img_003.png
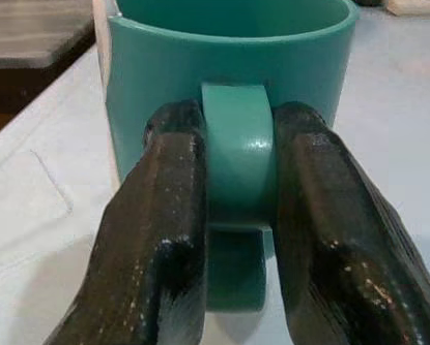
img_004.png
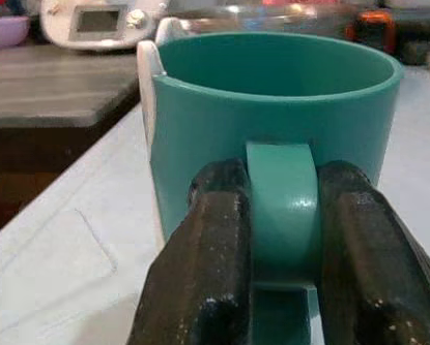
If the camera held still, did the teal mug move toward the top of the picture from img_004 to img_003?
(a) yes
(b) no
a
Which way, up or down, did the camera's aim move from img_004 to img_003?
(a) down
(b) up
a
